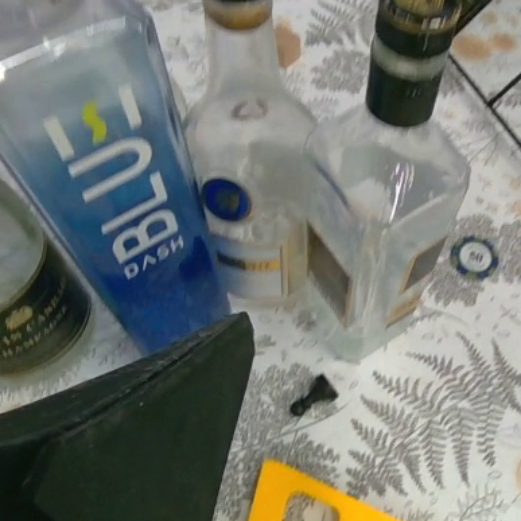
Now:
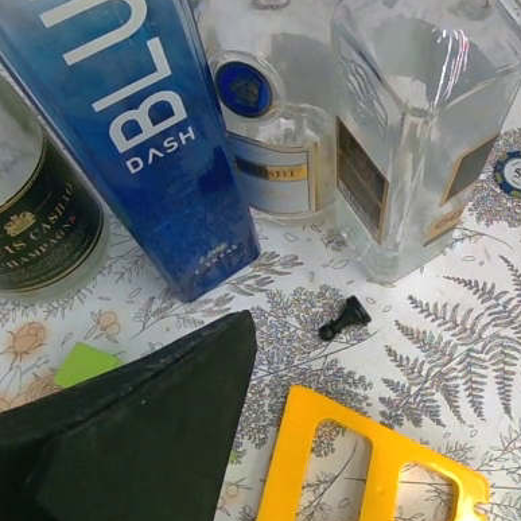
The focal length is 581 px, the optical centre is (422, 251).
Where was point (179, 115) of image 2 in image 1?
[172, 228]
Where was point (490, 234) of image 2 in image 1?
[448, 313]
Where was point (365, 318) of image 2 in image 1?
[333, 394]
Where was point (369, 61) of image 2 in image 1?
[334, 185]
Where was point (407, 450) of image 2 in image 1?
[372, 518]
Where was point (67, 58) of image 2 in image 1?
[85, 194]
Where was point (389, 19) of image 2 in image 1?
[351, 151]
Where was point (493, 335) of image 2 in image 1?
[451, 407]
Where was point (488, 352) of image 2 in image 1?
[446, 423]
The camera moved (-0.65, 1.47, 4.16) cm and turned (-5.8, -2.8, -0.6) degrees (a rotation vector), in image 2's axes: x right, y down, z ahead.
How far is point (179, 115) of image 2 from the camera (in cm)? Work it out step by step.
In image 1: (172, 228)
Lens distortion: small
Corrected for the turn = (172, 228) rotated by (5.8, 2.8, 0.6) degrees = (203, 167)
Parallax in y = 167 - 115 = 52 px
Pixels from centre = 167 - 251 = -84 px
Depth = (focal length * move down - pixels from centre * move ahead) / parallax = (581 * 1.47 - (-84) * 4.16) / 52 = (854.07 - (-349.44)) / 52 = 1203.51 / 52 = 23.1 cm
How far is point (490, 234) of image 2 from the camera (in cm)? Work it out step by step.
In image 1: (448, 313)
Lens distortion: small
Corrected for the turn = (448, 313) rotated by (5.8, 2.8, 0.6) degrees = (476, 254)
Parallax in y = 254 - 234 = 20 px
Pixels from centre = 254 - 251 = 3 px
Depth = (focal length * move down - pixels from centre * move ahead) / parallax = (581 * 1.47 - 3 * 4.16) / 20 = (854.07 - 12.48) / 20 = 841.59 / 20 = 42.1 cm
